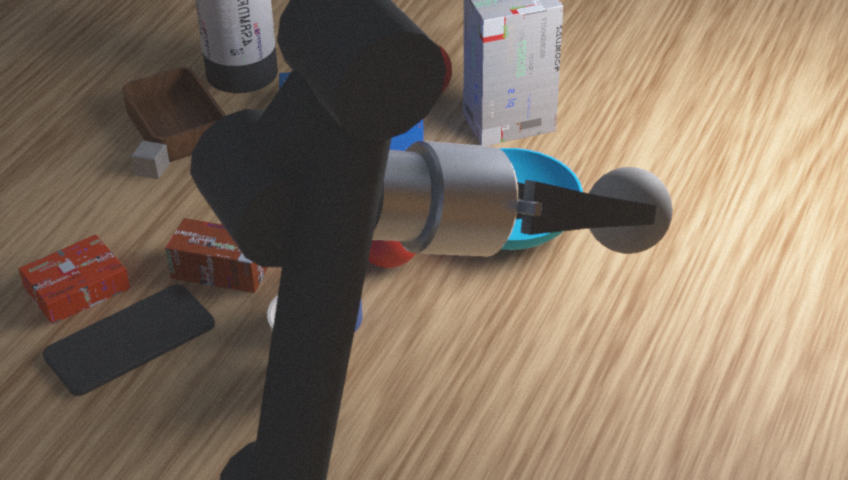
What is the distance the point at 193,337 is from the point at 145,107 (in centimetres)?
40.0

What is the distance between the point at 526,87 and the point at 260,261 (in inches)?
27.76

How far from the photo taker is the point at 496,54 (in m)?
1.507

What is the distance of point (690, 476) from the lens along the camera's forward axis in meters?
1.221

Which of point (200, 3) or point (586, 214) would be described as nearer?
point (586, 214)

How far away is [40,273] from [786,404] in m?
0.737

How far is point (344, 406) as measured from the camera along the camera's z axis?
1.289 metres

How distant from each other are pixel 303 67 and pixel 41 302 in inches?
25.38

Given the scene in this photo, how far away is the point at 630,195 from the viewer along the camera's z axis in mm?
1032

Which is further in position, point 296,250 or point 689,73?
point 689,73

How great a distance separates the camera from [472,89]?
5.153 ft

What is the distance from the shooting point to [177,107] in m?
1.647

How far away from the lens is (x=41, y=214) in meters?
1.507

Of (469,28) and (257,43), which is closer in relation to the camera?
(469,28)

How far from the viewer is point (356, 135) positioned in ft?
2.710

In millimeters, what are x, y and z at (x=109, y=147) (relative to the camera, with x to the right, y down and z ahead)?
(-361, -106, 1595)

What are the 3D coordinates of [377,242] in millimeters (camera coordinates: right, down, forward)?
(-47, 3, 1393)
